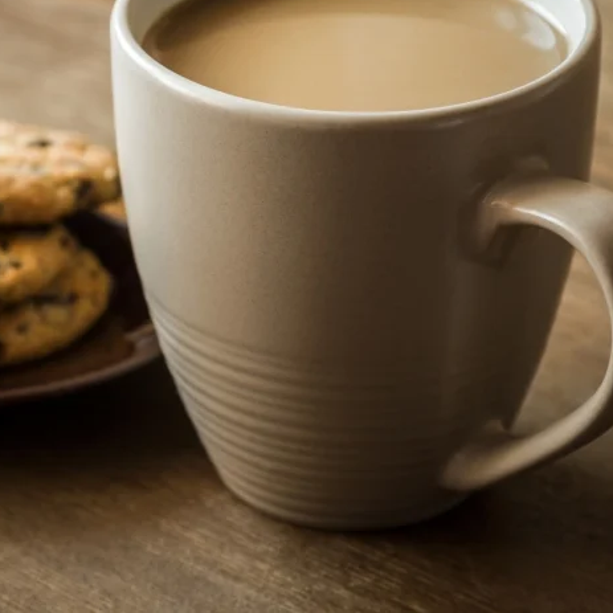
(1) Between the surface at [346, 211] and the mug rim near [348, 117], what's the distance?
Solution: 19 millimetres
(2) 220 millimetres: is the mug rim farther than that from the camera?
a: No b: Yes
Solution: b
(3) What's the length of the vector from the coffee in mug near [355, 39] to the ceramic mug near [376, 248]?
a: 33 millimetres b: 17 millimetres c: 63 millimetres
Solution: c
(4) The surface at [434, 144] and the surface at [526, 258]: distance?
a: 67 millimetres b: 37 millimetres c: 20 millimetres d: 11 millimetres
Solution: b
